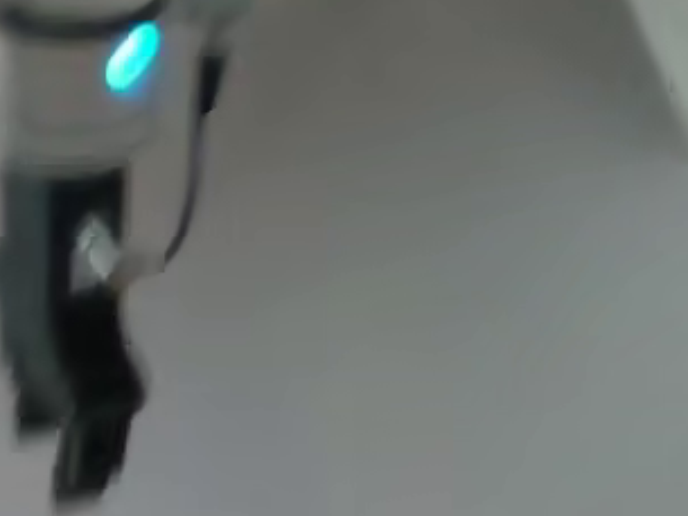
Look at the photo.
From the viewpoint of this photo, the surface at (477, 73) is 84.4 centimeters away.
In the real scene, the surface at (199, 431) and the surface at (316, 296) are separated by 10.3 centimeters, point to point.
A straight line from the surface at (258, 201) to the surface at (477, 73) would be 15.4 centimeters long.
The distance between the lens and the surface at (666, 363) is 67.4 centimeters.
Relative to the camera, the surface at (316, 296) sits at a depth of 79.0 centimeters.
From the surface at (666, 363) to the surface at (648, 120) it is 15.9 centimeters.
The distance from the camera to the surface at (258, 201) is 85.5 centimeters.
